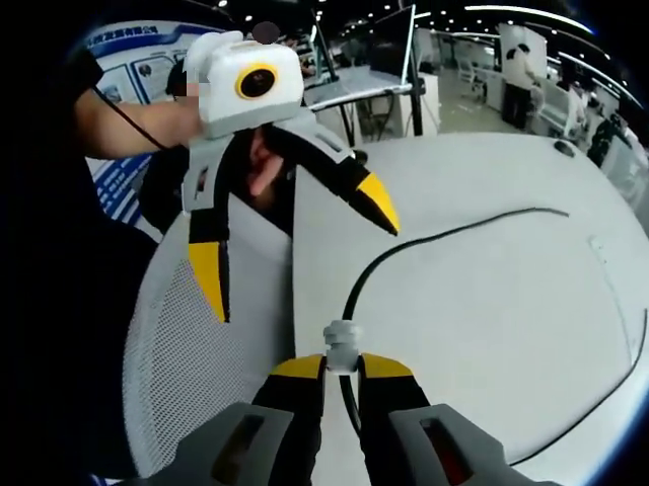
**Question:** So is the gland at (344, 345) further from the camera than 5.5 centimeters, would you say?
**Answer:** yes

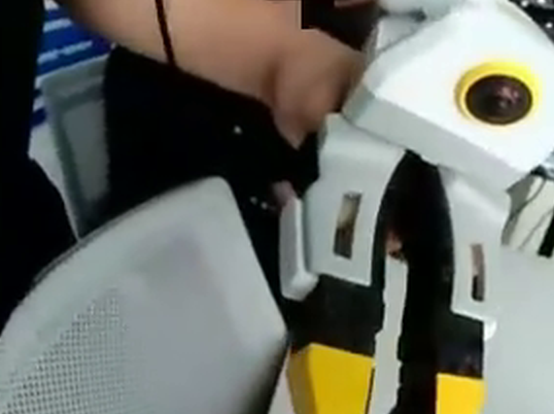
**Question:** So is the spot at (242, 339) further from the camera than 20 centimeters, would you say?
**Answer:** yes

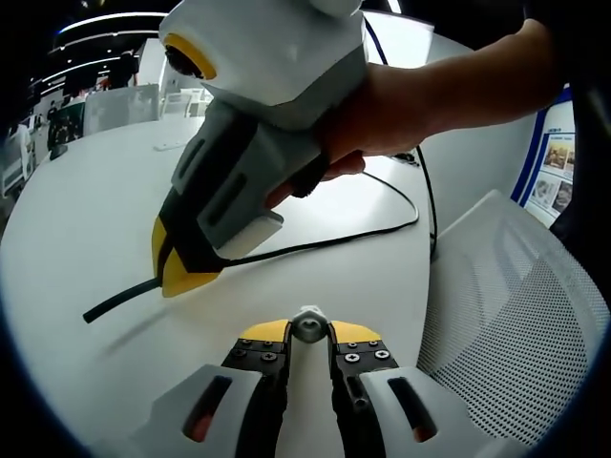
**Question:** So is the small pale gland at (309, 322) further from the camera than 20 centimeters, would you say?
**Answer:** no

